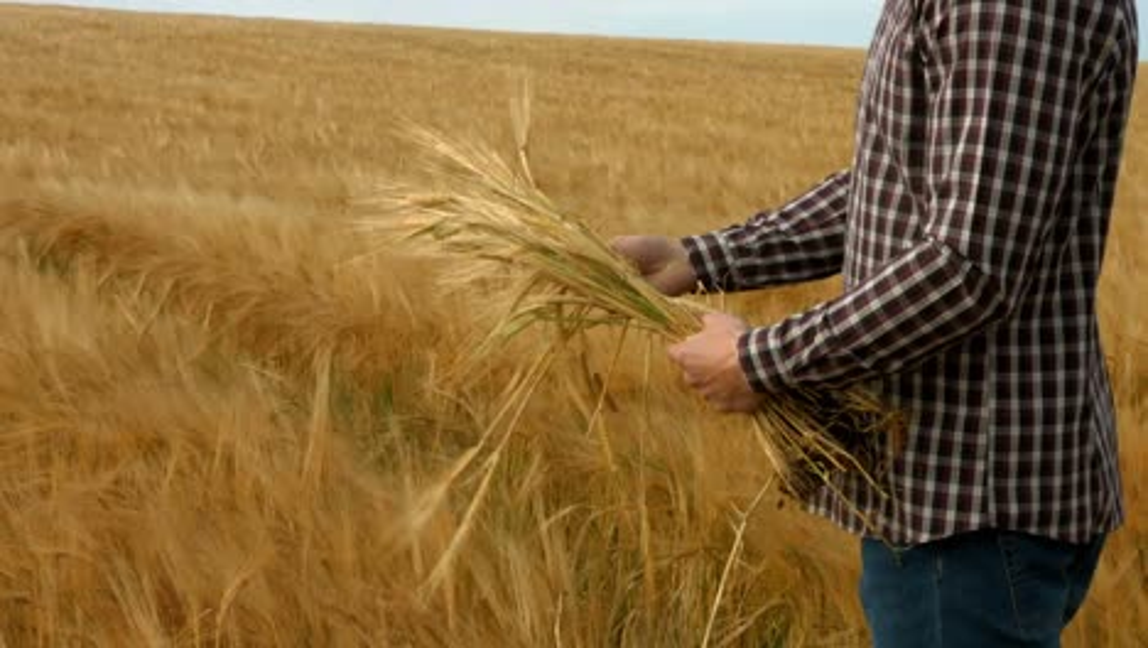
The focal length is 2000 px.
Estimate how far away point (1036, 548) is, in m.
2.143
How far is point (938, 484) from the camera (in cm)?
215.5
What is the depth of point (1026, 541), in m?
2.139
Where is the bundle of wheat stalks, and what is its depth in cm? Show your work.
Position in the image: (597, 295)
Endpoints: (386, 187), (881, 472)
Size in the image = √((881 - 386)² + (472 - 187)²) = 571 px
Actual size ≈ 68.0 cm
Distance from the camera = focal length × actual size / size in the image = 2000 × 68.0 / 571 = 238.2 cm
